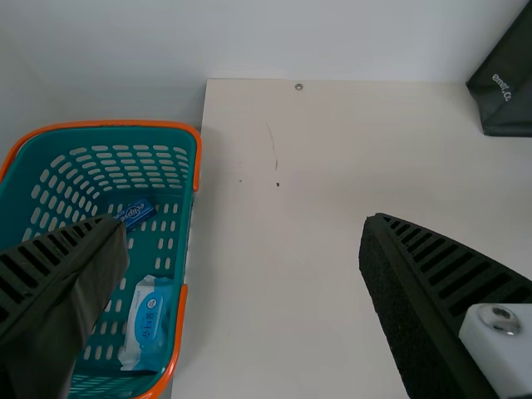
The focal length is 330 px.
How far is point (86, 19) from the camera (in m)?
0.500
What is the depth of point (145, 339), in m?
0.472
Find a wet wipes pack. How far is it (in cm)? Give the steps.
Position in the image: (148, 320)
Edges: (140, 369), (150, 275)
Apparent span = sqrt((150 - 140)^2 + (369 - 275)^2) = 95 px
True span ≈ 14.2 cm
Distance = focal length * true span / apparent span = 330 * 14.2 / 95 = 49.3 cm
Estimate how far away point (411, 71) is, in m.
0.589
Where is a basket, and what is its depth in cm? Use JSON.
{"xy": [67, 174], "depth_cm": 52.9}
